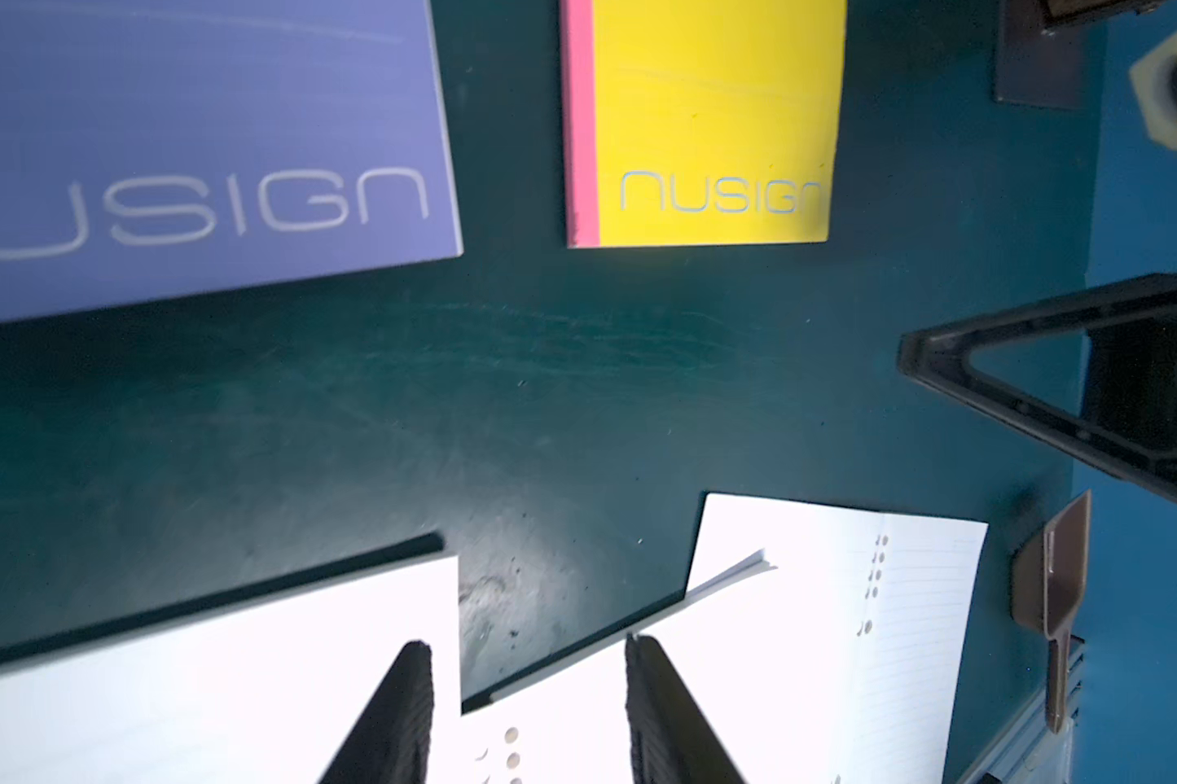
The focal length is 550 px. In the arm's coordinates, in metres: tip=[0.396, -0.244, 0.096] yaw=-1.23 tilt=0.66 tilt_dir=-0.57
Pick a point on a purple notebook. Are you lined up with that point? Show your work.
Purple notebook: pixel (98, 60)
Going straight down, the gripper lands at: (390, 483)
Error right in the image ≈ -0.064 m
Error up in the image ≈ 0.102 m
Image right, in the arm's axes = (cos(yaw), sin(yaw)) = (cos(-1.23), sin(-1.23)) = (0.334, -0.942)
Image up, in the arm's axes = (-sin(yaw), cos(yaw)) = (0.942, 0.334)
Move = error right * image right + error up * image up = -0.064 * (0.334, -0.942) + 0.102 * (0.942, 0.334) = (0.075, 0.094) m
Target = tip + move = (0.396, -0.244) + (0.075, 0.094) = (0.471, -0.150) m
Length of the move = sqrt(0.075^2 + 0.094^2) = 0.120 m
Lined up (within 0.02 m)? 0.120 >= 0.02, so no
